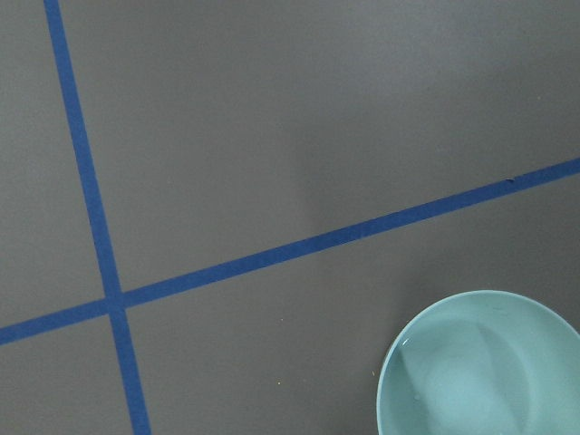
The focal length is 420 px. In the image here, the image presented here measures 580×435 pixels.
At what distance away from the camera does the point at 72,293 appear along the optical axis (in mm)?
268

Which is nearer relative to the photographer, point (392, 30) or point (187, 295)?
point (187, 295)

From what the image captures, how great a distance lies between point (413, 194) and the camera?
0.289m

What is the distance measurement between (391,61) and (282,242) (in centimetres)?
15.5

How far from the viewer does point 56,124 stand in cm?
28.7

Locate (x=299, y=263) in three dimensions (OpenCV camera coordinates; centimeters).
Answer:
(0.6, 2.9, 27.8)

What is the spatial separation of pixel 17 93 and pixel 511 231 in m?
0.353

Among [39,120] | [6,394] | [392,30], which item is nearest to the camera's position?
[6,394]

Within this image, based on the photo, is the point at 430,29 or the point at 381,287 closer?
the point at 381,287

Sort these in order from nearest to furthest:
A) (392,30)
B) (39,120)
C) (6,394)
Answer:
(6,394) < (39,120) < (392,30)

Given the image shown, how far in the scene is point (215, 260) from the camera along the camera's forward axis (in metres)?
0.275

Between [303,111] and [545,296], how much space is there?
8.12 inches

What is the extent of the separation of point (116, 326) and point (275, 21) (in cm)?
23.8

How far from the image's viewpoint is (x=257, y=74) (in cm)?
29.9

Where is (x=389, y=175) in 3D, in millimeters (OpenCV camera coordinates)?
(68, -30, 290)

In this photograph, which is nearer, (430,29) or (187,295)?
(187,295)

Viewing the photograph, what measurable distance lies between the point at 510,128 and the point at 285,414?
9.80 inches

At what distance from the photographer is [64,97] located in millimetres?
290

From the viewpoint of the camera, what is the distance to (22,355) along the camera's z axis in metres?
0.260

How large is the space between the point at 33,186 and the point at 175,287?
0.385 ft

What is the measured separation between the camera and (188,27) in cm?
30.3

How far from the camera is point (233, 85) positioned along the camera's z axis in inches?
11.68

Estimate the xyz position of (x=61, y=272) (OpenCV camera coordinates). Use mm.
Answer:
(-147, 34, 270)
